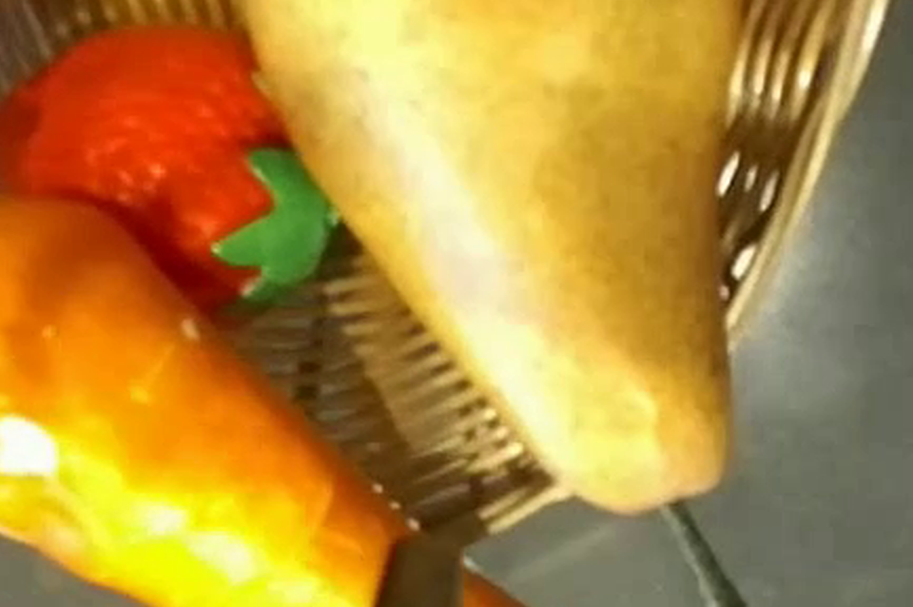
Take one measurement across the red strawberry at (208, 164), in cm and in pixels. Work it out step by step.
Actual span ≈ 4.4 cm
Opposite edges: (47, 68), (331, 238)
Apparent span = √((331 - 47)² + (238 - 68)²) = 331 px
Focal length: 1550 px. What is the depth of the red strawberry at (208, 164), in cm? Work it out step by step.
Depth = focal length × actual span / apparent span = 1550 × 4.4 / 331 = 20.6 cm
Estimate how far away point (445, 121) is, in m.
0.178
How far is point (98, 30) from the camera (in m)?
0.236
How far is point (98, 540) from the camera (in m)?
0.190
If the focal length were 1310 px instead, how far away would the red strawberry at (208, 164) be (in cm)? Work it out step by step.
Depth = focal length × actual span / apparent span = 1310 × 4.4 / 331 = 17.4 cm
